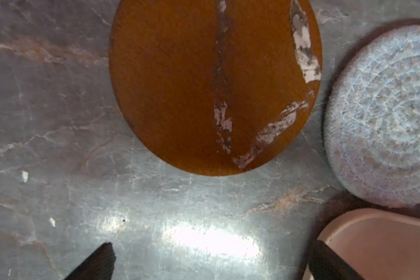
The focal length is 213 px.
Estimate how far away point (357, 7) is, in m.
0.121
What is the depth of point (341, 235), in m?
0.139
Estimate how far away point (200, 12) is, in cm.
10.5
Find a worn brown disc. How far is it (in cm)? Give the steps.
Location: (214, 59)
Endpoints: (109, 60), (322, 60)
Size in pixels = 322 - 109 = 213 px
Actual size ~ 11.0 cm
Depth = focal length * actual size / size in pixels = 213 * 11.0 / 213 = 11.0 cm
